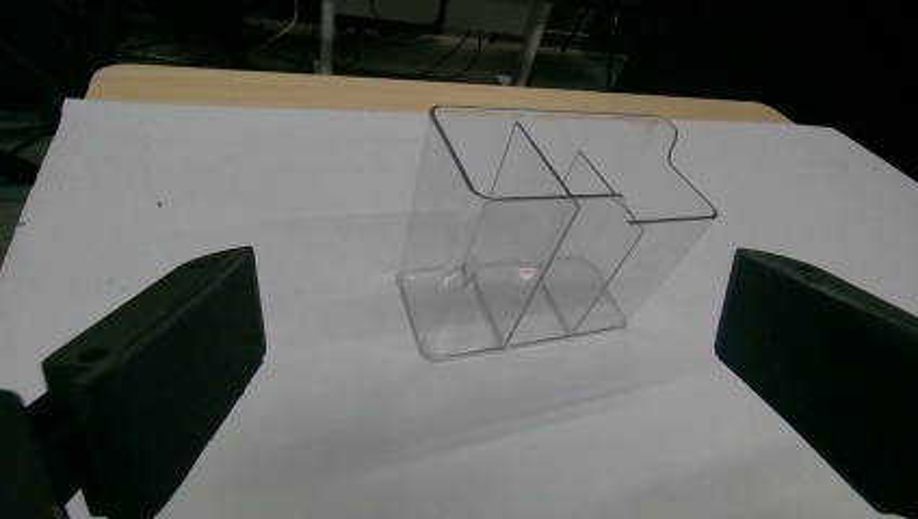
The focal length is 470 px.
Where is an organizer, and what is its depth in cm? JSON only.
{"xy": [559, 219], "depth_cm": 17.6}
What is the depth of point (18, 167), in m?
0.979
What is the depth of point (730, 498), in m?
0.213
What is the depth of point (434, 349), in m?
0.225
